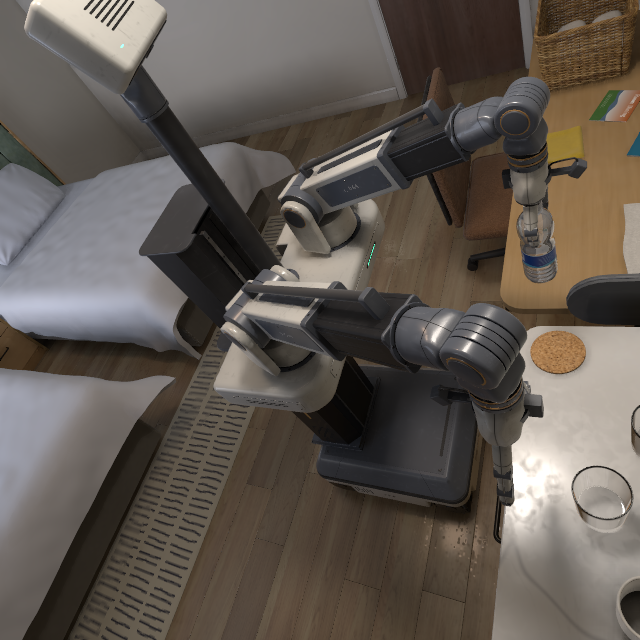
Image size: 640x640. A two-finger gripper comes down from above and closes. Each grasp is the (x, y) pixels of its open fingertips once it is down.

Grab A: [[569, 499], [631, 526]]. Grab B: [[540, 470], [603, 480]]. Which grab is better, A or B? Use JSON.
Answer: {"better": "A", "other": "finger_hits_object"}

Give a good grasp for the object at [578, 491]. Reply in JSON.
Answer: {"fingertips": [[569, 502], [634, 516]]}

